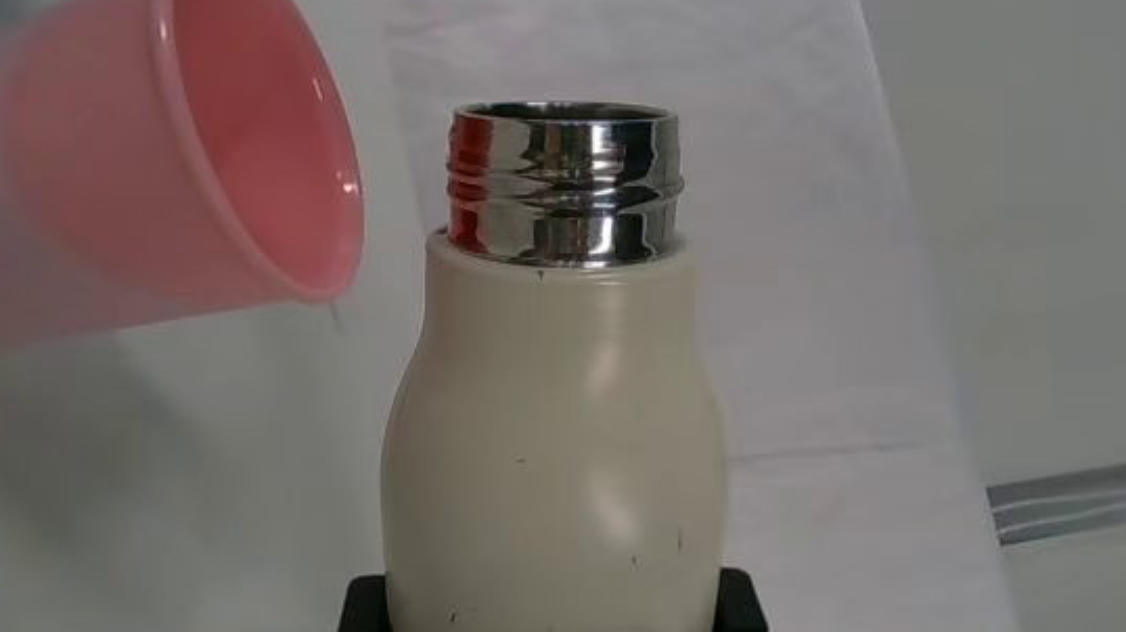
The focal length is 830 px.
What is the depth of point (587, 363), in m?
0.132
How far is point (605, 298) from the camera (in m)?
0.130
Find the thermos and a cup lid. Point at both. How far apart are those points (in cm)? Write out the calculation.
Thermos: at (553, 488), depth ≈ 13.5 cm
Cup lid: at (564, 195), depth ≈ 12.6 cm
Gap in the image plane ≈ 4.6 cm
Depth gap = 13.5 - 12.6 = 0.9 cm
Distance = sqrt(gap in the image plane^2 + depth gap^2) = sqrt(4.6^2 + 0.9^2) = 4.7 cm
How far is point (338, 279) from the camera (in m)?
0.164
